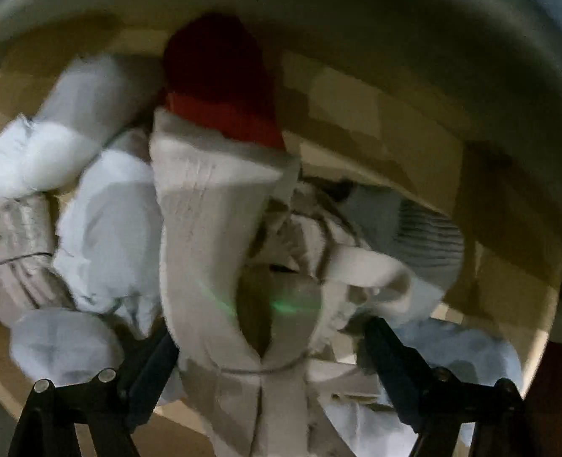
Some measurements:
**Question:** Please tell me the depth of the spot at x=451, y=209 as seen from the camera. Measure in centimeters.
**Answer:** That's 15.0 centimeters.

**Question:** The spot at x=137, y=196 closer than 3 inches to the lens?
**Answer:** no

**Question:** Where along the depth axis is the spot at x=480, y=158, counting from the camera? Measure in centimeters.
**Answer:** The camera is 15.9 centimeters from the spot at x=480, y=158.

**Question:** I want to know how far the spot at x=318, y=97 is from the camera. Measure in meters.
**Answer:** About 0.155 meters.

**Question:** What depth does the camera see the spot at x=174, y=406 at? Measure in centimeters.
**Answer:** It's 12.6 centimeters away.

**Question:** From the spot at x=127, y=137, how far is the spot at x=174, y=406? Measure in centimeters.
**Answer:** Approximately 16.2 centimeters.

